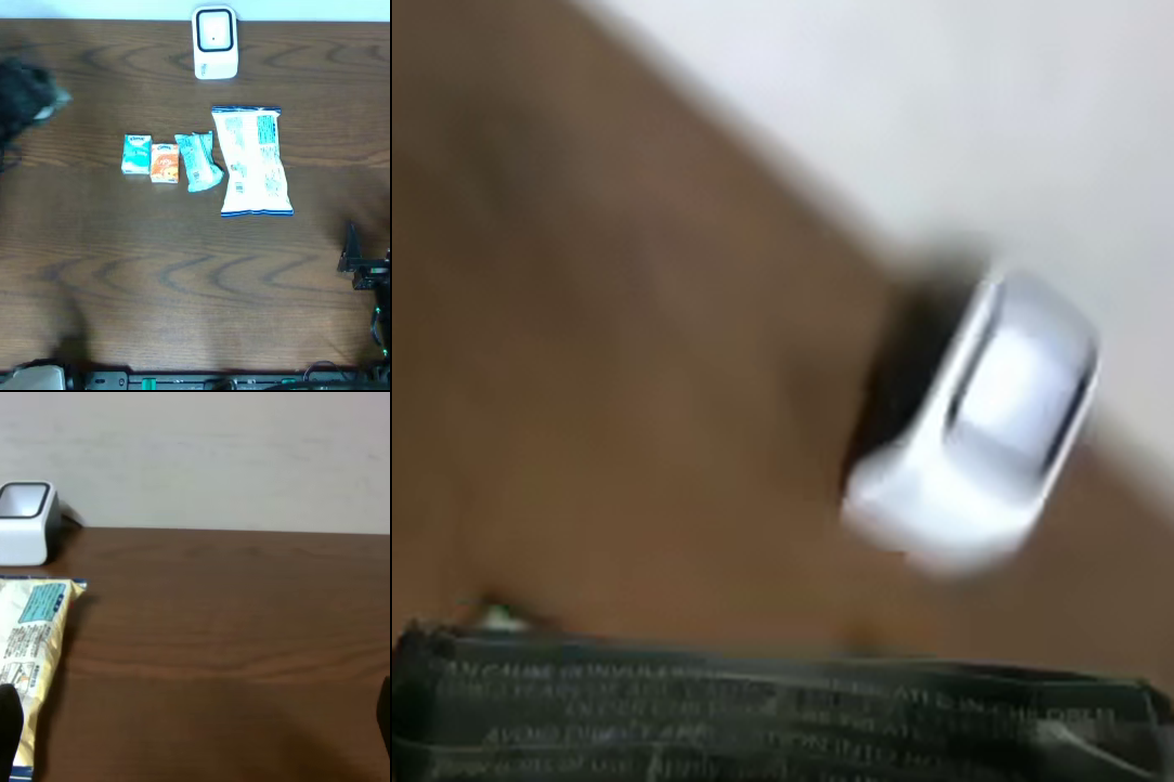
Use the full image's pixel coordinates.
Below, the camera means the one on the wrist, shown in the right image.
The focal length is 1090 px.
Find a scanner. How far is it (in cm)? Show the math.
Location: (972, 415)
Edge pixels: (907, 551), (1031, 273)
Apparent span = √((1031 − 907)² + (551 − 273)²) = 304 px
Actual span ≈ 15.2 cm
Depth = focal length × actual span ÷ apparent span = 1090 × 15.2 ÷ 304 = 54.5 cm
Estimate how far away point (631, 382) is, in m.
0.498
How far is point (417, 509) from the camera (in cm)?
43.2
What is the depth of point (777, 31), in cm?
50.5
